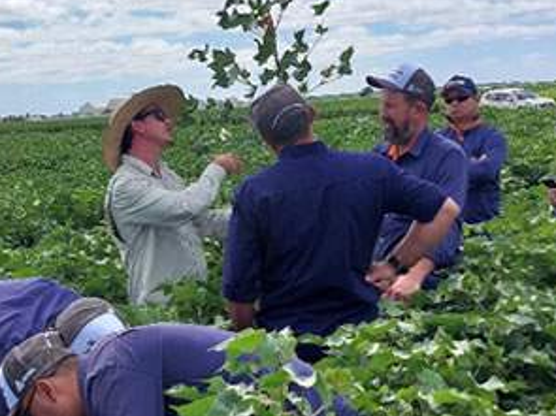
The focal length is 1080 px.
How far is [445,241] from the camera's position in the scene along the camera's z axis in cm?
530

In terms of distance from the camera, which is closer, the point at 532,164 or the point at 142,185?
the point at 142,185

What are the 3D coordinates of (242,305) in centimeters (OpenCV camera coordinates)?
(-15, 39, 434)

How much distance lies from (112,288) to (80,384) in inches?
128

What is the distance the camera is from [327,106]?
182 ft

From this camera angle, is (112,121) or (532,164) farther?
(532,164)

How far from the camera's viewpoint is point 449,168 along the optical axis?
5332 mm

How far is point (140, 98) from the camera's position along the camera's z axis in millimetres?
5125

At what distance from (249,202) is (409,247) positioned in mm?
919

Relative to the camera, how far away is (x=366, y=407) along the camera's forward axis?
3015mm

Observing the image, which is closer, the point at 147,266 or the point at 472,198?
the point at 147,266

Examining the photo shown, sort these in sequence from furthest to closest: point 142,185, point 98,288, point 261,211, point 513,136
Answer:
point 513,136 → point 98,288 → point 142,185 → point 261,211

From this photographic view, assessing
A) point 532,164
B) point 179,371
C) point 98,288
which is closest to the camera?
point 179,371

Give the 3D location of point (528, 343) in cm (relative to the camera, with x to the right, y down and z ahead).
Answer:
(101, 55, 450)

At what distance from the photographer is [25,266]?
21.1 feet

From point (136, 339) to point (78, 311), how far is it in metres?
0.41

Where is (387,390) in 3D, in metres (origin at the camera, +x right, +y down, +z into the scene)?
(0.32, 0.54, 3.27)

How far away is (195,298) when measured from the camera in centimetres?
498

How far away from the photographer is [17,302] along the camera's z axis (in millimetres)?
3722

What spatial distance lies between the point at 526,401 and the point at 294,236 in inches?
41.6

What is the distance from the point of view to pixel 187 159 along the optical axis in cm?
2277

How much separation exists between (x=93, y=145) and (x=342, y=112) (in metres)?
15.3

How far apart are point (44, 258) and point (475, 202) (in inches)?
106
